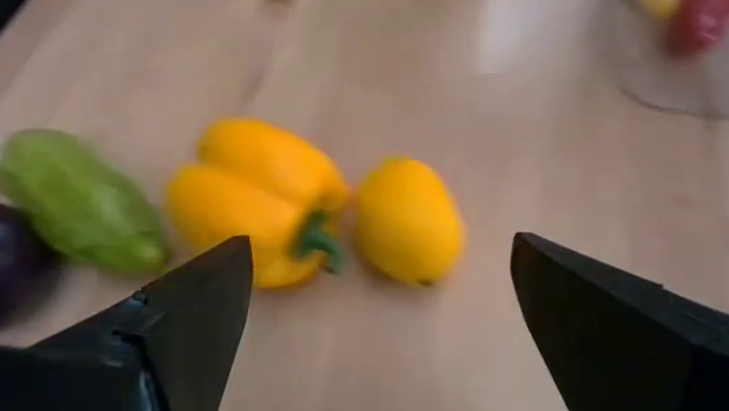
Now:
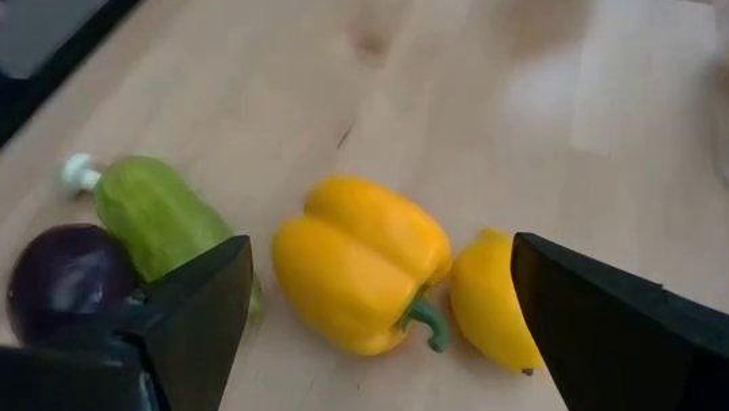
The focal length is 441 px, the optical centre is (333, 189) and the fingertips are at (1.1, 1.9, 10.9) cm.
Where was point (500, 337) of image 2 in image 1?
[392, 252]
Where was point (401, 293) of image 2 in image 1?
[287, 223]
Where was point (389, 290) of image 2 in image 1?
[275, 222]
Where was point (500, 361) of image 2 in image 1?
[398, 276]
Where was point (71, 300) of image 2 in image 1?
out of view
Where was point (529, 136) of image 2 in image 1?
[434, 68]
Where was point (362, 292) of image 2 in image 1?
[250, 226]
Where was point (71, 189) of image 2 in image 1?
out of view
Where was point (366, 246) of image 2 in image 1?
[251, 183]
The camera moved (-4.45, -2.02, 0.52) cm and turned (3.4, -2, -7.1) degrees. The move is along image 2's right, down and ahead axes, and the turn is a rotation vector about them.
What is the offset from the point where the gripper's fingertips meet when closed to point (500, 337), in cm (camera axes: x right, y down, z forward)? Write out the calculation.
Match in image 1: (392, 252)
Lens distortion: small
Without the rotation = (392, 252) rotated by (-3.4, 2, 7.1) degrees = (398, 287)
Disparity in x = 398 − 500 = -102 px
Pixels from centre = 398 − 333 = 65 px
Depth = (focal length × move right − pixels from centre × move ahead) ÷ disparity = (441 × (-4.45) − 65 × 0.52) ÷ (-102) = (-1962.45 − 33.8) ÷ (-102) = -1996.25 ÷ (-102) = 19.6 cm
Right of the camera = (x − centre x) × depth ÷ focal length = (500 − 333) × 19.6 ÷ 441 = 7.4 cm
Down from the camera = (y − centre y) × depth ÷ focal length = (337 − 189) × 19.6 ÷ 441 = 6.6 cm
From the fingertips = (right, down, depth) − fingertips = (7.4, 6.6, 19.6) − (1.1, 1.9, 10.9) = (6.3, 4.7, 8.7) cm
Between the fingers? no
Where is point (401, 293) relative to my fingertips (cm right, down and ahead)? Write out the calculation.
Match in image 1: (287, 223)
Lens distortion: small
Without the rotation = (287, 223) rotated by (-3.4, 2, 7.1) degrees = (297, 244)
Disparity in x = 297 − 401 = -104 px
Pixels from centre = 297 − 333 = -36 px
Depth = (focal length × move right − pixels from centre × move ahead) ÷ disparity = (441 × (-4.45) − (-36) × 0.52) ÷ (-104) = (-1962.45 − (-18.72)) ÷ (-104) = -1943.73 ÷ (-104) = 18.7 cm
Right of the camera = (x − centre x) × depth ÷ focal length = (401 − 333) × 18.7 ÷ 441 = 2.9 cm
Down from the camera = (y − centre y) × depth ÷ focal length = (293 − 189) × 18.7 ÷ 441 = 4.4 cm
From the fingertips = (right, down, depth) − fingertips = (2.9, 4.4, 18.7) − (1.1, 1.9, 10.9) = (1.8, 2.5, 7.8) cm
Between the fingers? no
